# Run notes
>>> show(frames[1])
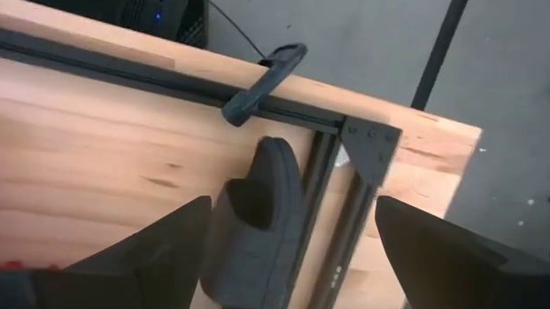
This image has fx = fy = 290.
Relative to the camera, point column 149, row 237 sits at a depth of 7.0 centimeters.
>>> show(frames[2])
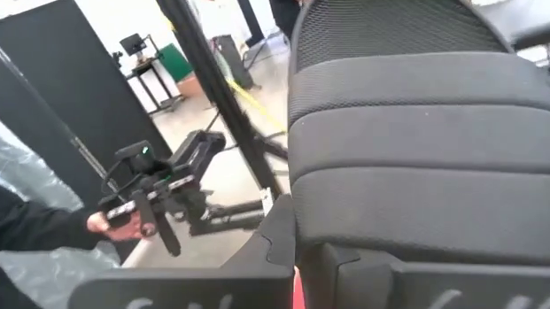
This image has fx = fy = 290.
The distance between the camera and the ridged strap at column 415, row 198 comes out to 7.4 centimeters.
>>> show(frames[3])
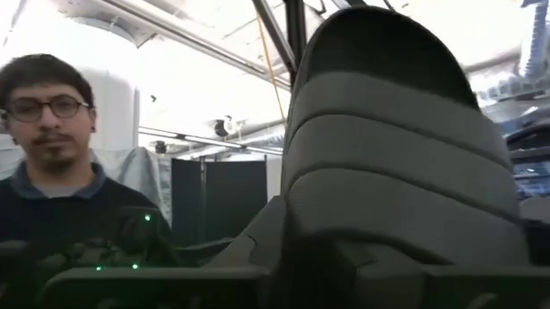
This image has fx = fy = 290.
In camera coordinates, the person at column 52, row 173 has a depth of 59.6 centimeters.
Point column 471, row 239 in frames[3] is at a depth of 9.4 centimeters.
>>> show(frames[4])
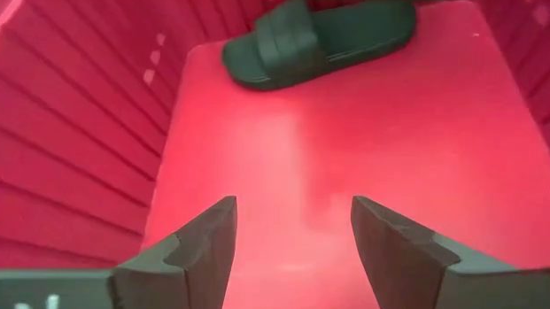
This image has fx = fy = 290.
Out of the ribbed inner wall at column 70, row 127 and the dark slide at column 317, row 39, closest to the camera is the ribbed inner wall.
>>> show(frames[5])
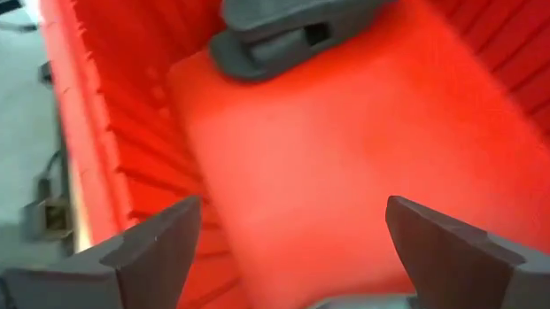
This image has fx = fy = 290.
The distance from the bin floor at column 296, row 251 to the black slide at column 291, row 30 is 24.9 centimeters.
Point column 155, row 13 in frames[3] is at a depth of 249.0 centimeters.
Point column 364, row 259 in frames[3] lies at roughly 6.1 centimeters from the camera.
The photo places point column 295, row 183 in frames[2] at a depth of 8.8 centimeters.
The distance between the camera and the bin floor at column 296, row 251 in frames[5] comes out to 29.7 centimeters.
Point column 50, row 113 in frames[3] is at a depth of 56.2 centimeters.
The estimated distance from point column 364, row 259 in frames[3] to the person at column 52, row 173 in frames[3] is 72.6 centimeters.
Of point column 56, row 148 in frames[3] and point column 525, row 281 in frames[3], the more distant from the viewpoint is point column 56, row 148 in frames[3].
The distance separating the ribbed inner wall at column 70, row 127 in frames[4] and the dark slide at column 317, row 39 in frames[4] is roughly 23.5 centimeters.
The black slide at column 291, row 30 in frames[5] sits 33.7 centimeters from the camera.
